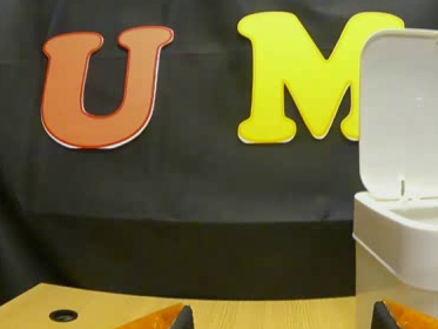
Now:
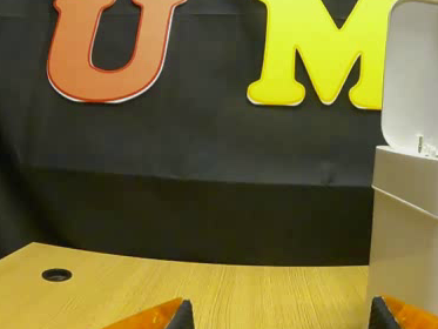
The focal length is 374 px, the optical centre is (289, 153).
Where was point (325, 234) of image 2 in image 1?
[323, 269]
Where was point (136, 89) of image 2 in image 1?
[128, 134]
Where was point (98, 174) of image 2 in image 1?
[97, 217]
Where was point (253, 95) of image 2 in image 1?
[244, 134]
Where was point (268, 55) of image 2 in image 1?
[256, 92]
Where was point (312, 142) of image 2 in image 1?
[306, 178]
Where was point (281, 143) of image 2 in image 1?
[274, 181]
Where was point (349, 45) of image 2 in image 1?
[338, 76]
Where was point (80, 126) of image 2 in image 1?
[77, 172]
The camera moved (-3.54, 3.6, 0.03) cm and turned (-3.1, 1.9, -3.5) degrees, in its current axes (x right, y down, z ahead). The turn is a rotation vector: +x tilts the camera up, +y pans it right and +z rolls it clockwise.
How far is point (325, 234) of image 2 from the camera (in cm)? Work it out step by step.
Same point in image 1: (323, 269)
Lens distortion: too large to triangulate
Depth by eye ≈ 66.8 cm
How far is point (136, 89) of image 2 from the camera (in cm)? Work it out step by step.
Same point in image 1: (128, 134)
Lens distortion: too large to triangulate
Depth by eye ≈ 63.4 cm
